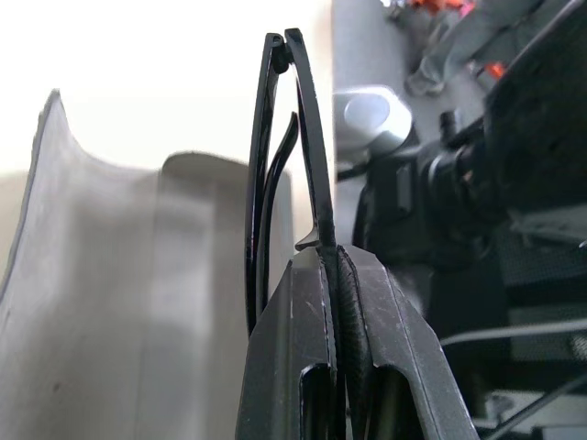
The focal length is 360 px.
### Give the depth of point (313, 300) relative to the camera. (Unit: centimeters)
7.0

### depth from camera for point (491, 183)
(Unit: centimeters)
28.5

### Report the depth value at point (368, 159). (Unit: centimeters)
43.5

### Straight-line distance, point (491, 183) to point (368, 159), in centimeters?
17.1

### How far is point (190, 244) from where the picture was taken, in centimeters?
15.9

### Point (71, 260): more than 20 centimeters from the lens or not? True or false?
false

